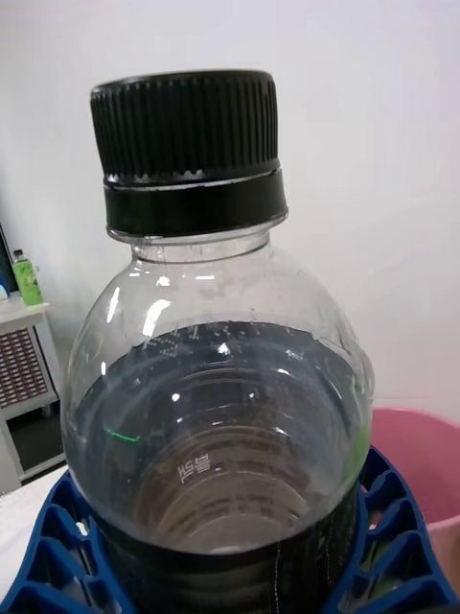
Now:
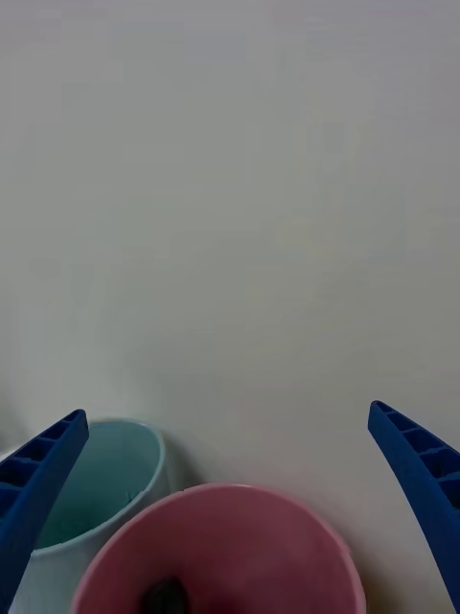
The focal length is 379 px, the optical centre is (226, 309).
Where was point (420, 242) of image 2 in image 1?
out of view
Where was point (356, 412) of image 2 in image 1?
out of view
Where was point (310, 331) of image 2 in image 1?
[442, 287]
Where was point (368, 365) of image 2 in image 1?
out of view
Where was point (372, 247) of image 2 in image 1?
out of view
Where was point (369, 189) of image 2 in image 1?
out of view
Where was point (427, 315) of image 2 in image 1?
out of view
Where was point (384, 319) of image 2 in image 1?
out of view
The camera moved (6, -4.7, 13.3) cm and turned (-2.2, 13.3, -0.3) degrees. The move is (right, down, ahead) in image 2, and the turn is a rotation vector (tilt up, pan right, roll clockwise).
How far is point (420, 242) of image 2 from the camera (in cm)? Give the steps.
Match in image 1: out of view, so can't triangulate
Depth ≈ 18.2 cm
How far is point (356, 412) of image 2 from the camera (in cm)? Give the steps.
Match in image 1: out of view, so can't triangulate
Depth ≈ 23.7 cm
